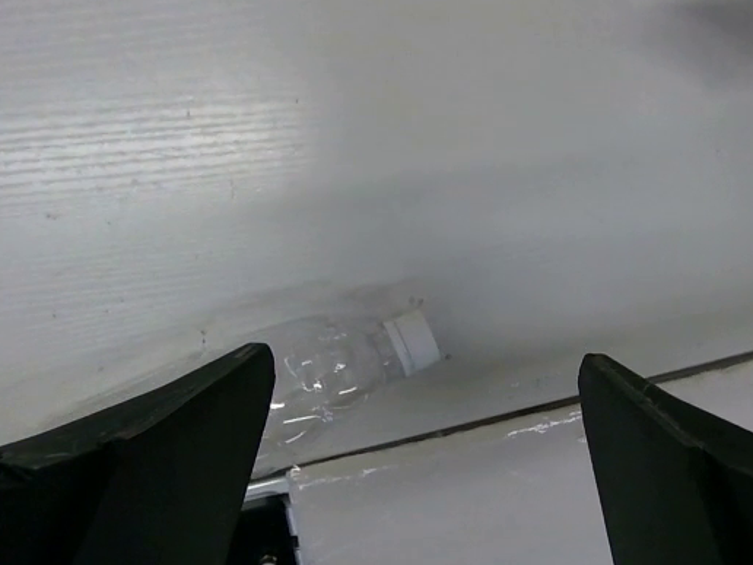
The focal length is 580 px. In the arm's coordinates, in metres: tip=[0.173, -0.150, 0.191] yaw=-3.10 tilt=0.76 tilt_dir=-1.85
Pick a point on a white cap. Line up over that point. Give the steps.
White cap: pixel (409, 330)
Where the gripper would land: (344, 272)
Offset right in the image ≈ 0.029 m
Offset up in the image ≈ -0.026 m
Image right, in the arm's axes = (cos(yaw), sin(yaw)) = (cos(-3.10), sin(-3.10)) = (-0.999, -0.042)
Image up, in the arm's axes = (-sin(yaw), cos(yaw)) = (0.042, -0.999)
Move = offset right × image right + offset up × image up = 0.029 × (-0.999, -0.042) + (-0.026) × (0.042, -0.999) = (-0.030, 0.025) m
Target = tip + move = (0.173, -0.150) + (-0.030, 0.025) = (0.143, -0.125) m
Distance to move = √((-0.030)² + 0.025²) = 0.039 m
Already lined up (within 0.02 m)? 0.039 ≥ 0.02, so no
